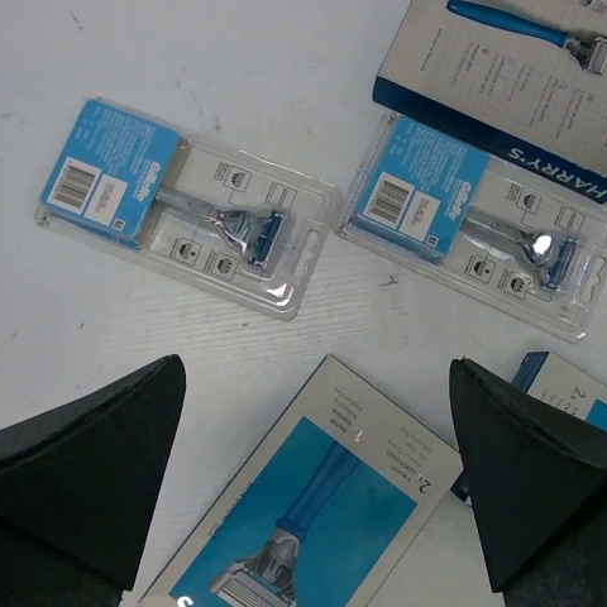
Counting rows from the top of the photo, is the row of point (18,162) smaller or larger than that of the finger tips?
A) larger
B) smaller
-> B
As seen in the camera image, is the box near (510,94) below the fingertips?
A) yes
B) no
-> B
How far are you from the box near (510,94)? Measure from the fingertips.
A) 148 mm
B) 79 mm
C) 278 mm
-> C
